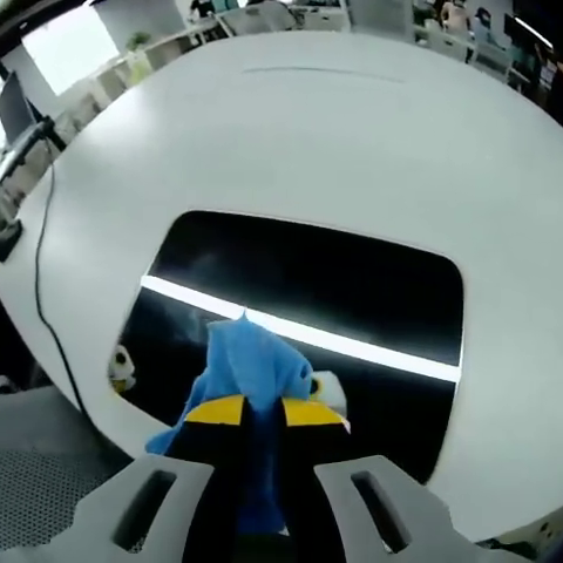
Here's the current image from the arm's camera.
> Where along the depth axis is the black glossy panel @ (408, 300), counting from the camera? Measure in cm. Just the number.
13.1
